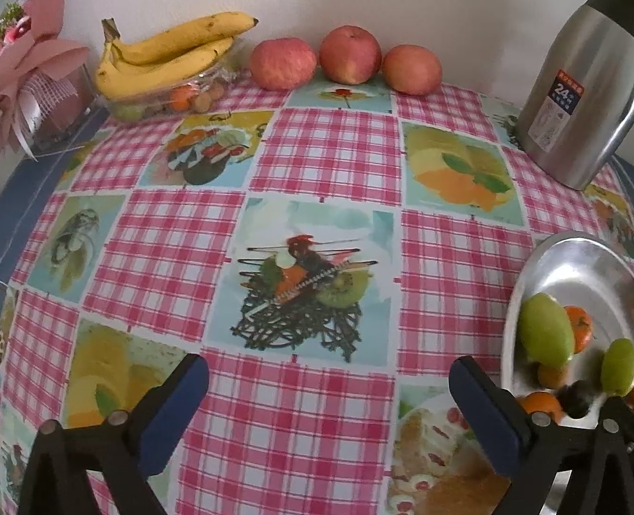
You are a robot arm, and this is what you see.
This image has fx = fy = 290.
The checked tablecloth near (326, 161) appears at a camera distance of 0.238 metres.
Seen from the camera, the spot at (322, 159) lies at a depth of 0.239 metres.
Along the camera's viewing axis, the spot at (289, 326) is 0.176 metres out.
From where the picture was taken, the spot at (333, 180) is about 0.229 metres away.
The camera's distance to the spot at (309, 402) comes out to 0.153 metres.
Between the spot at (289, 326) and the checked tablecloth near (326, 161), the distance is 0.141 metres.
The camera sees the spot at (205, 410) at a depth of 0.150 metres.
